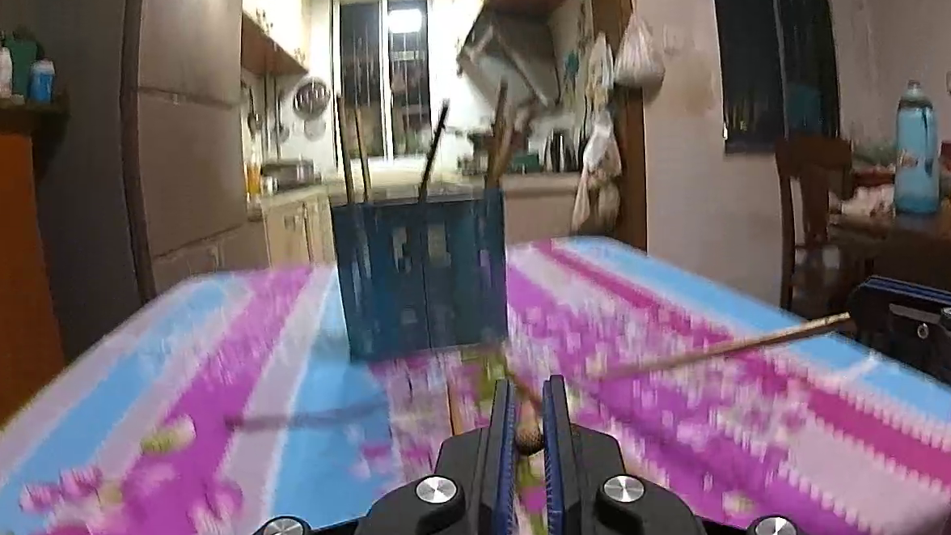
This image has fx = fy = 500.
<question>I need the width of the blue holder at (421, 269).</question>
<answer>~0.143 m</answer>
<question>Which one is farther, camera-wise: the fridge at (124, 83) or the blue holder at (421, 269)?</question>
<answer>the fridge</answer>
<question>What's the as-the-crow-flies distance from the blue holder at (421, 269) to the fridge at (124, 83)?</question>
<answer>~0.860 m</answer>
